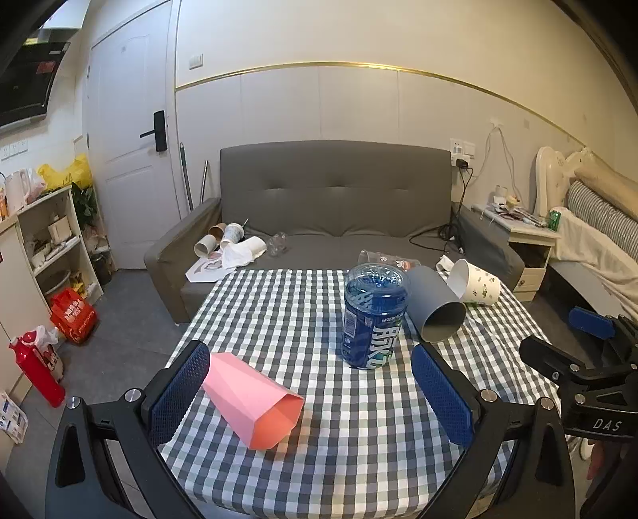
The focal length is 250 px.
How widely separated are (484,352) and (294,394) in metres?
0.267

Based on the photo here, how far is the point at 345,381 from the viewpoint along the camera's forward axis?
25.6 cm

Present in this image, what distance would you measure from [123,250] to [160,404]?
1980mm

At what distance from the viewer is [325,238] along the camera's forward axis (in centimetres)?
109.9

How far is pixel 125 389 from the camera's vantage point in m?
0.725

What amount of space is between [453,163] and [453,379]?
1342 mm

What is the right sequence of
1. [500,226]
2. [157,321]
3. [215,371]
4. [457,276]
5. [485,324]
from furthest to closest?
[157,321] → [500,226] → [457,276] → [485,324] → [215,371]

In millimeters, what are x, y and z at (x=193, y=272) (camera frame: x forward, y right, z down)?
(884, -453, -2)

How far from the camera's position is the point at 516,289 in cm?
102.2

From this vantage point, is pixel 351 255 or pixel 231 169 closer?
pixel 351 255

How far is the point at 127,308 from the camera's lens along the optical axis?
46.25 inches

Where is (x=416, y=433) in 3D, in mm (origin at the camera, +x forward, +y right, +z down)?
(189, 106, 158)

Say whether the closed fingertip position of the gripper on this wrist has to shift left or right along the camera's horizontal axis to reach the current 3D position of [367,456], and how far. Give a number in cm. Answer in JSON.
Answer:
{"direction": "right", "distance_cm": 5.4}

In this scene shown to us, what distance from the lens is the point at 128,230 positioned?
1.393 metres

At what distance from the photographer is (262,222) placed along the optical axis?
1.157 m

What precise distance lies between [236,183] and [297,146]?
0.345 metres

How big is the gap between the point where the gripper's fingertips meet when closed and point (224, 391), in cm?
11.4

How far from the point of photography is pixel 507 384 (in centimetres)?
20.8

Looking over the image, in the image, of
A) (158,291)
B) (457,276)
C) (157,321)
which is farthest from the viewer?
(157,321)

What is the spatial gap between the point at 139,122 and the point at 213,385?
1622 mm

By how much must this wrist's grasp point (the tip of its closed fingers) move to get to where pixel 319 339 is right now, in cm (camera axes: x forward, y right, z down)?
(18.6, 1.3, 5.2)

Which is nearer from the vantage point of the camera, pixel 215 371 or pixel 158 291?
pixel 215 371

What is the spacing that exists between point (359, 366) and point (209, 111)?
53.23 inches

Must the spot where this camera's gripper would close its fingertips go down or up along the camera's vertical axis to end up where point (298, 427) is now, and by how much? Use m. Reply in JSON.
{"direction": "down", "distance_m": 0.116}

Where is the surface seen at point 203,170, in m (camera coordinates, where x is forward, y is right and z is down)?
(1.184, -0.590, -0.567)

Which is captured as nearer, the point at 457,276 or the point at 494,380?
the point at 494,380

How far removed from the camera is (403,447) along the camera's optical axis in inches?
7.01
